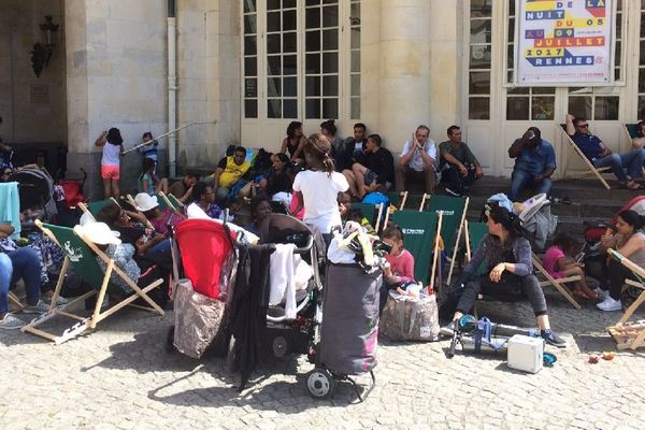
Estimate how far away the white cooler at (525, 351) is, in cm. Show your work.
Edge pixels: (525, 335), (525, 372)
Real span ≈ 25.7 cm
Span in pixels = 372 - 335 = 37 px
Focal length ≈ 770 px
Distance from the camera = focal length · real span / span in pixels = 770 · 25.7 / 37 = 534.8 cm
